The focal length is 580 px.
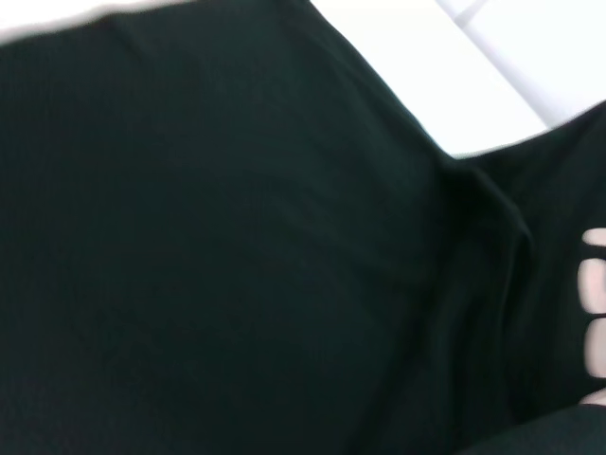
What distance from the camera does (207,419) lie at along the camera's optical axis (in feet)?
0.841

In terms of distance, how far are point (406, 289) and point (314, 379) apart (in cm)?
10.3

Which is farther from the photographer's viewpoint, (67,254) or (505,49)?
(505,49)

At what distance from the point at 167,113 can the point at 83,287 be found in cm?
13.2

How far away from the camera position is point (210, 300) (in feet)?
0.965

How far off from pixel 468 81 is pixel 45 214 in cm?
59.7

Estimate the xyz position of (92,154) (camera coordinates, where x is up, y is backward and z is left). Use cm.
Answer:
(4.0, -30.3, 10.6)

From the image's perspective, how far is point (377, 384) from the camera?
0.325 meters

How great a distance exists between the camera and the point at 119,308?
0.263m

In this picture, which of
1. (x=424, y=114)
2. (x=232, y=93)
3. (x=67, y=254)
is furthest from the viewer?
(x=424, y=114)

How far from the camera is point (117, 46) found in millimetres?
358

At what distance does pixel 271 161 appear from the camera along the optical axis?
37.4 cm

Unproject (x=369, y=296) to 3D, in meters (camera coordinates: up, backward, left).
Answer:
(-0.041, -0.360, -0.046)

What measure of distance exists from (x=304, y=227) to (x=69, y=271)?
0.146 metres

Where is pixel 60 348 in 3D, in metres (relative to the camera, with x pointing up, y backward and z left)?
(-0.048, -0.238, 0.096)

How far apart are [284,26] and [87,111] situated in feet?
0.688

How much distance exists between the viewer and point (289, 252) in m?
0.342

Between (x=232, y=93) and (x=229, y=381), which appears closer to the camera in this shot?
(x=229, y=381)

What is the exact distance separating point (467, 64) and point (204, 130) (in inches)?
20.51

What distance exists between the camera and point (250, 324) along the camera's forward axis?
299mm

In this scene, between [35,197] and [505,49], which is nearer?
[35,197]

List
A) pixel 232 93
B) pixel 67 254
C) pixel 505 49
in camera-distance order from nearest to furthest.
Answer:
1. pixel 67 254
2. pixel 232 93
3. pixel 505 49

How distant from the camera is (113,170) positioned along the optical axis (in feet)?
1.000
